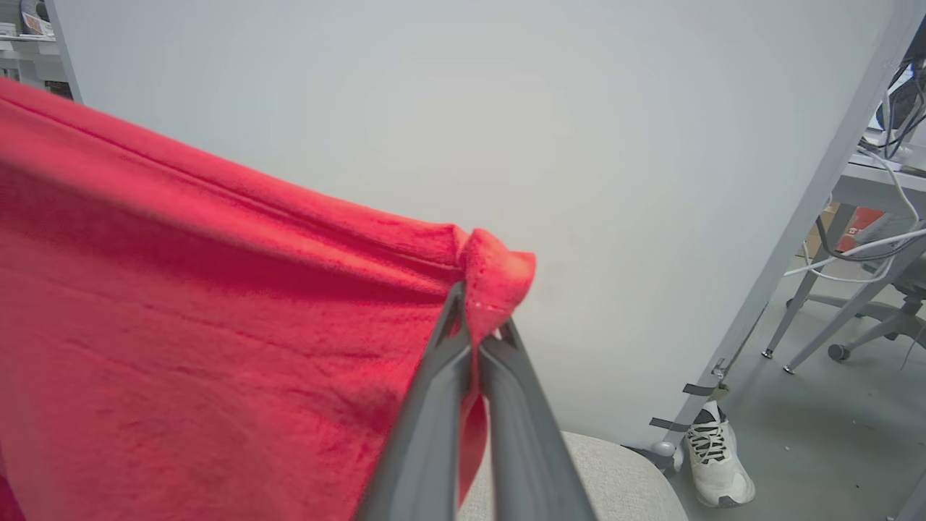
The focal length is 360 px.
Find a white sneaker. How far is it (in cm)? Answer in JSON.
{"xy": [725, 485], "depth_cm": 69.5}
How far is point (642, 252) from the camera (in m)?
0.501
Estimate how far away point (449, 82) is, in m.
0.462
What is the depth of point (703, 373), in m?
0.567
